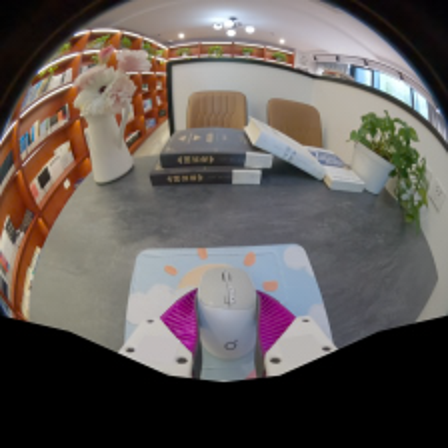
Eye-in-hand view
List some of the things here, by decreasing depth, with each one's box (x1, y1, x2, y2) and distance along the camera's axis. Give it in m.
brown chair: [186, 90, 246, 130], 0.994 m
brown chair: [268, 98, 322, 148], 0.854 m
black hardcover book: [150, 164, 262, 186], 0.344 m
black hardcover book: [160, 128, 272, 168], 0.342 m
white book: [244, 116, 326, 180], 0.315 m
light blue mouse pad: [124, 244, 332, 380], 0.221 m

